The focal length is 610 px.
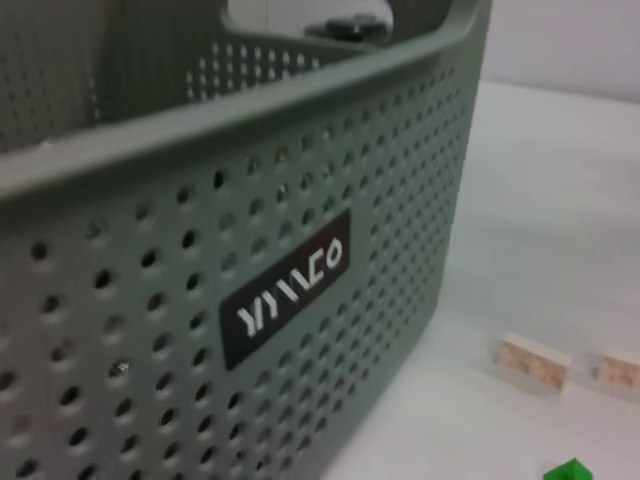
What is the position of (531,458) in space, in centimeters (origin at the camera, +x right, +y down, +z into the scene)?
(8.8, 8.7, 24.8)

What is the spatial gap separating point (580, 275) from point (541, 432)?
14.8 cm

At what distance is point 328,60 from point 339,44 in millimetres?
10

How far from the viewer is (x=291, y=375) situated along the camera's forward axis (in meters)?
0.176

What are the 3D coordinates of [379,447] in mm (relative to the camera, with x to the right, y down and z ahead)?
(27, 83, 250)

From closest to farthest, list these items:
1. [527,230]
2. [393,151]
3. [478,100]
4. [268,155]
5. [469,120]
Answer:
1. [268,155]
2. [393,151]
3. [469,120]
4. [527,230]
5. [478,100]

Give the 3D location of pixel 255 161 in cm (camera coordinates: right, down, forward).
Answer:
(-1.3, -1.8, 13.4)

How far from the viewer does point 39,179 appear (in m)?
0.089

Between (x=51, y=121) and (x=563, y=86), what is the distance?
639 millimetres

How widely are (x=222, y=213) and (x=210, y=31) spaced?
271mm

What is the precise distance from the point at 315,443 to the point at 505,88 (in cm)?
68.4

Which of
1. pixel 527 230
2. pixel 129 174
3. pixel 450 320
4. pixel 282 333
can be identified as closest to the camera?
pixel 129 174

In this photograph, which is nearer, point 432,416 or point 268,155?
point 268,155

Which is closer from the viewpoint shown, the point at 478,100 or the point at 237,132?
the point at 237,132

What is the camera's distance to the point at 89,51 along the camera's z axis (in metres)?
0.364

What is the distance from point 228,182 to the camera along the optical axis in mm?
129

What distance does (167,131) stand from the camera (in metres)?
0.105

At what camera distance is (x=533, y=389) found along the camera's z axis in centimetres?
28.4

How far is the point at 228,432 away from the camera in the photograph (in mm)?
157

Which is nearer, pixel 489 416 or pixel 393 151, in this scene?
pixel 393 151

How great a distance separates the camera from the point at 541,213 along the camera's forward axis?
45.6 cm

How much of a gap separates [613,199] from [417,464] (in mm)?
331

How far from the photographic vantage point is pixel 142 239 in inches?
4.50
